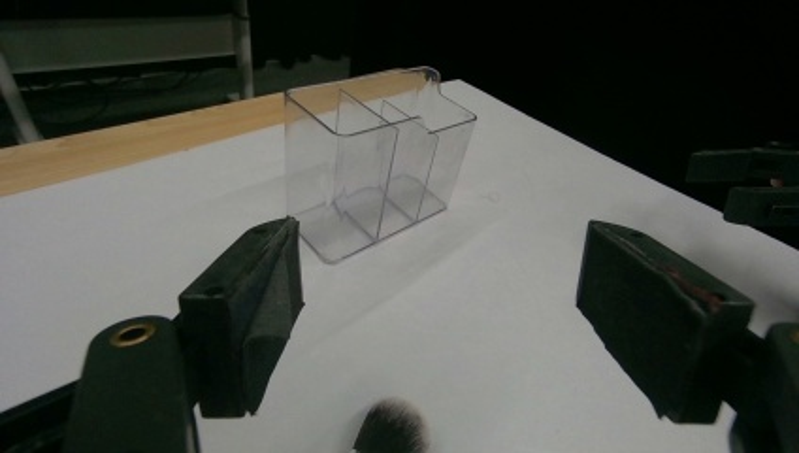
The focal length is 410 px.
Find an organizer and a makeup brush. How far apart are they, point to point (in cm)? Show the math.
Organizer: pixel (377, 133), depth ~ 23.5 cm
Makeup brush: pixel (392, 433), depth ~ 18.5 cm
Gap in the image plane ~ 14.7 cm
Depth gap = 23.5 - 18.5 = 5.0 cm
Total distance = sqrt(gap in the image plane**2 + depth gap**2) = sqrt(14.7**2 + 5.0**2) = 15.5 cm
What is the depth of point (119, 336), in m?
0.064
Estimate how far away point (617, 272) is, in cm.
8.4
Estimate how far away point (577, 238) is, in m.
0.361
